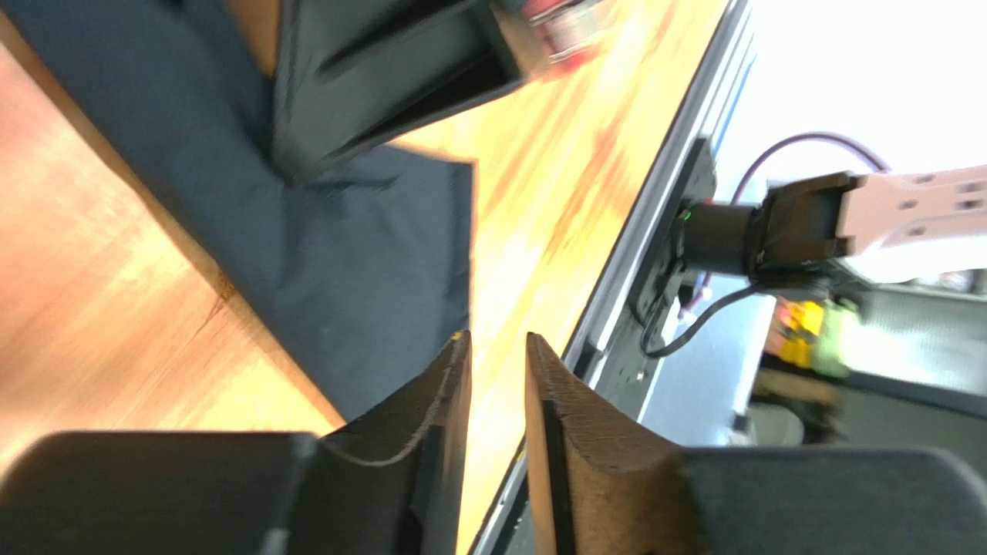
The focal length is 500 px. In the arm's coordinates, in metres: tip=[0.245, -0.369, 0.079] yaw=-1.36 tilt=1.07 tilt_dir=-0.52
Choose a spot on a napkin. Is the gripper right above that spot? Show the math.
Napkin: at (348, 255)
Going straight down, the gripper lands at: (355, 311)
Gap right in the image ≈ -0.002 m
Gap up in the image ≈ 0.022 m
Image right, in the arm's axes = (cos(yaw), sin(yaw)) = (cos(-1.36), sin(-1.36)) = (0.209, -0.978)
Image up, in the arm's axes = (-sin(yaw), cos(yaw)) = (0.978, 0.209)
Move = gap right × image right + gap up × image up = -0.002 × (0.209, -0.978) + 0.022 × (0.978, 0.209) = (0.021, 0.007) m
Goal = tip + move = (0.245, -0.369) + (0.021, 0.007) = (0.266, -0.362) m
Distance to move = √(0.021² + 0.007²) = 0.022 m
Lined up (within 0.02 m)? 0.022 ≥ 0.02, so no
